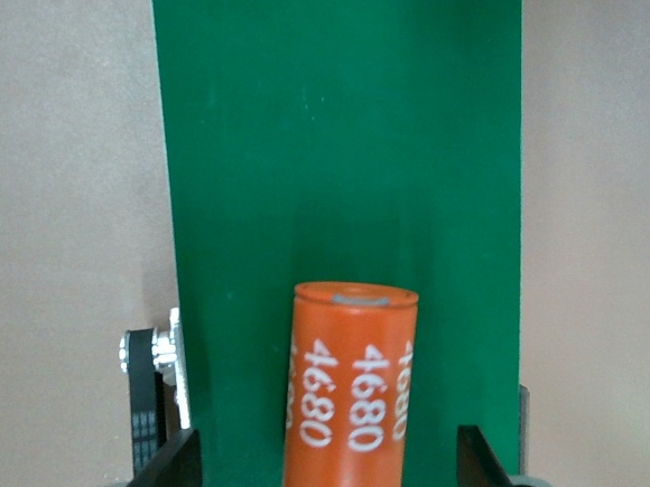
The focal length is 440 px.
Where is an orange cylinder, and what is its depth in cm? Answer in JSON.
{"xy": [350, 409], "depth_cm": 14.4}
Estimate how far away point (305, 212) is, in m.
0.171
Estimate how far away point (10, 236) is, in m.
0.200
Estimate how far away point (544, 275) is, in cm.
29.5
